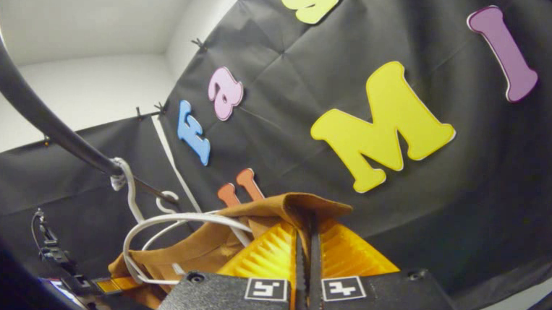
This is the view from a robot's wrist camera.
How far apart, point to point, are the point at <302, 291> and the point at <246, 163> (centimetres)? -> About 86 centimetres.
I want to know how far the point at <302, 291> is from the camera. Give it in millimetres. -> About 75 millimetres.
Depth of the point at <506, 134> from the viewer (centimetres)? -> About 37 centimetres.
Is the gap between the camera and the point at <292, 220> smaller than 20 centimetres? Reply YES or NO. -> YES.
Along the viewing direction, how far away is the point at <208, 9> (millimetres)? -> About 1615 millimetres.
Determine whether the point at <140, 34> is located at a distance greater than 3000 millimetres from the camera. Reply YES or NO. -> NO.
